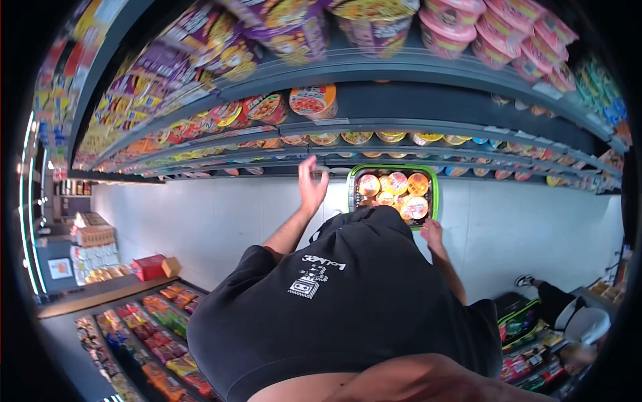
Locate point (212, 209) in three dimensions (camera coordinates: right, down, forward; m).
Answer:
(-1.204, 0.129, 1.936)

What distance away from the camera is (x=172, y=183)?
2.210 metres

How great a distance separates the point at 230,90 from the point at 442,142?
79.9 cm

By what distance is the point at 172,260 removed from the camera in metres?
2.110

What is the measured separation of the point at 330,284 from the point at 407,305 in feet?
0.344

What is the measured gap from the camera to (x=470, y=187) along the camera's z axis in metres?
1.346

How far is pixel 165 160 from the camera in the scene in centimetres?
109.5

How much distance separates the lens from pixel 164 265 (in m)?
1.970

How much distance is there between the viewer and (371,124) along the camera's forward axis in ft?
1.885

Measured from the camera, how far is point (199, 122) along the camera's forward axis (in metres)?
0.608

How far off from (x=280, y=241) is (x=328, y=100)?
395 mm

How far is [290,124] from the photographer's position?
2.144ft

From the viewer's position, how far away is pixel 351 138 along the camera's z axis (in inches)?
30.94

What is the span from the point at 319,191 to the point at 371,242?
0.257m

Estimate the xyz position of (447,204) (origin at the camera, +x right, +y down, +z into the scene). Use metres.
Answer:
(0.970, 0.057, 1.435)

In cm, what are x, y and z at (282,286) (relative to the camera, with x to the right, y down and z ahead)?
(-5.8, 11.9, 25.2)

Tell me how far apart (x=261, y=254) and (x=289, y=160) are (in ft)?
3.119
